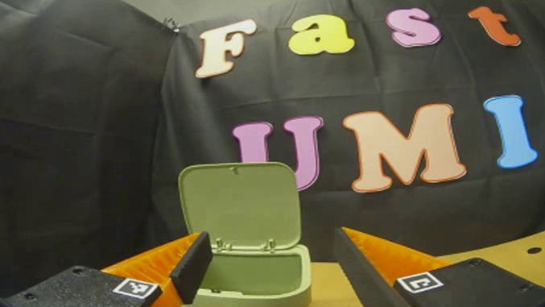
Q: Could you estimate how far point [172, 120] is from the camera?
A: 0.973 m.
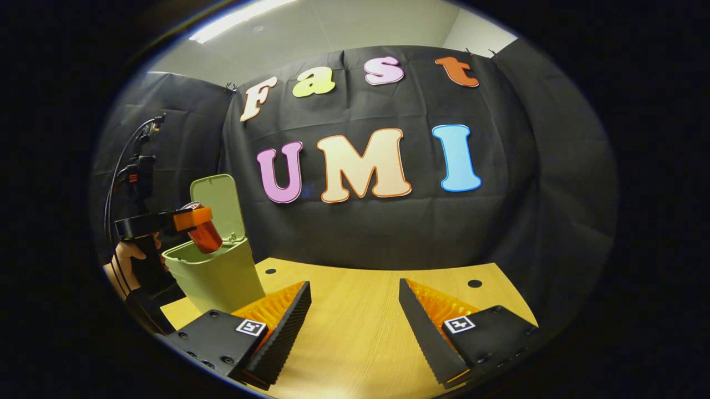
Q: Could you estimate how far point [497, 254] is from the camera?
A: 0.599 m.
